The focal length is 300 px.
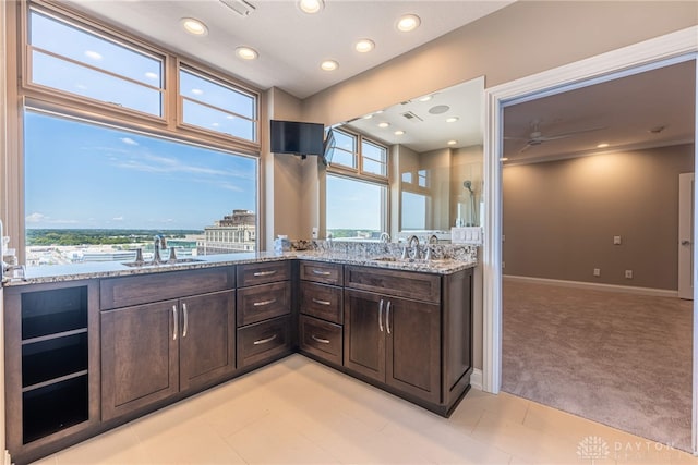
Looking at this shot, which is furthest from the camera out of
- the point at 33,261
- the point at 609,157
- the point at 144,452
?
the point at 609,157

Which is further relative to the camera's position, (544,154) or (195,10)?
(544,154)

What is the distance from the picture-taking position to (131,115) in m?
2.40

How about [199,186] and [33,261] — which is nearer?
[33,261]

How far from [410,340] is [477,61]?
2.11 m

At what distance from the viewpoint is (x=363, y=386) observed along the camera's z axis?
88.5 inches

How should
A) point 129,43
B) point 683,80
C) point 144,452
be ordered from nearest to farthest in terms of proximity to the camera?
point 144,452
point 129,43
point 683,80

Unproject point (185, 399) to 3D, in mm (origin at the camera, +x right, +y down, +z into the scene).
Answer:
(-1143, 1169, 2072)

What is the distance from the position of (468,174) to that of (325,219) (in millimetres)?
1625

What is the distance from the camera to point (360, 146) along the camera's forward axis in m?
3.10

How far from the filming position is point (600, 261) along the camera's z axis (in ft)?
18.1

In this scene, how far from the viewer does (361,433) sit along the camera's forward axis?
5.65ft

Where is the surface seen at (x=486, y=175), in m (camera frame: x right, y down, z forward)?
(1.01, -0.42, 2.17)

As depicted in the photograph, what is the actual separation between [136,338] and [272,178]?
1.99 metres

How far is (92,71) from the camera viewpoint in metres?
2.24

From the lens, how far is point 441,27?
2.31 metres

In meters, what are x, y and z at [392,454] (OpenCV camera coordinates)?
(0.23, 1.17, 1.56)

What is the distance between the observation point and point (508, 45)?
6.87ft

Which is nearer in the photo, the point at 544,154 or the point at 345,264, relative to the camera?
the point at 345,264

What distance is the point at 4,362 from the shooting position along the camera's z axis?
142cm

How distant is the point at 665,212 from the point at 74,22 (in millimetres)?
7893

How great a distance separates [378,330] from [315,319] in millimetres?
674

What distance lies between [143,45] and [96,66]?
0.42 m
